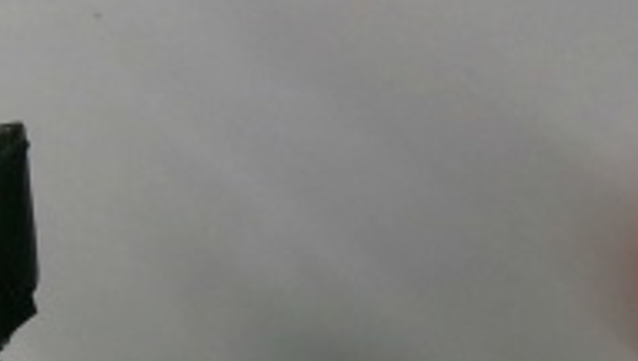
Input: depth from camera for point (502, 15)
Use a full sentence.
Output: Point (502, 15) has a depth from the camera of 195 mm.
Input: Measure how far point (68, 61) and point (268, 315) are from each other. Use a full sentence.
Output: From point (68, 61) to point (268, 315) it is 87 mm.
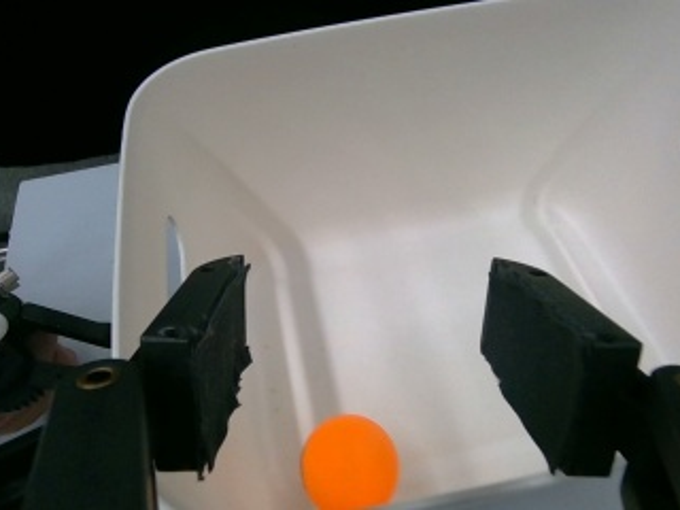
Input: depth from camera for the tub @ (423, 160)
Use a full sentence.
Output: The tub @ (423, 160) has a depth from the camera of 278 mm.
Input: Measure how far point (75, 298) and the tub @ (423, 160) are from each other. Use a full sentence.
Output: From point (75, 298) to the tub @ (423, 160) it is 239 mm.
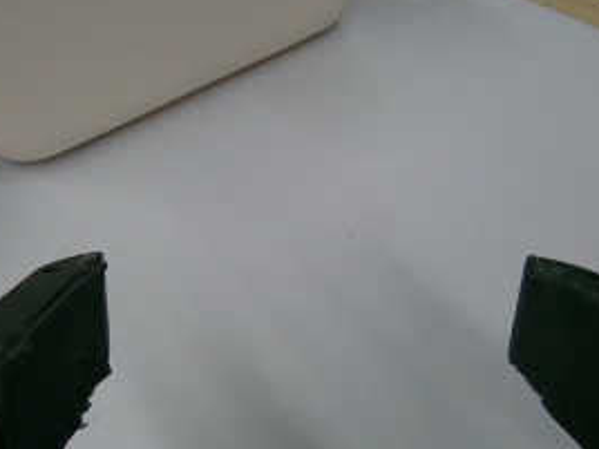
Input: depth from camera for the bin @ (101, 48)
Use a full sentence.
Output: The bin @ (101, 48) has a depth from the camera of 223 mm.
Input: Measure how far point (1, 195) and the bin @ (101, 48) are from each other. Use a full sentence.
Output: From point (1, 195) to the bin @ (101, 48) it is 90 mm.
